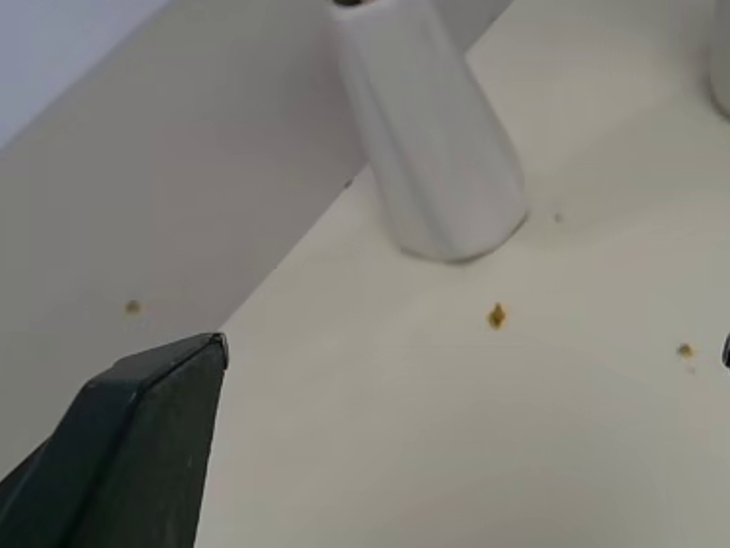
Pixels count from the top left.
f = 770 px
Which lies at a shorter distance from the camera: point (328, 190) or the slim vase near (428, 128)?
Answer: the slim vase near (428, 128)
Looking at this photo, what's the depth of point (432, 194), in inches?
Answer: 15 inches
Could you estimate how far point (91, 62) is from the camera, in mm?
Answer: 730 millimeters
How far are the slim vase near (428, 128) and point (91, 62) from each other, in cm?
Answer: 49 centimeters
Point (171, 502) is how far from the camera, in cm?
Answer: 8 centimeters
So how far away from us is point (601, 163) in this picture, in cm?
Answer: 41 centimeters
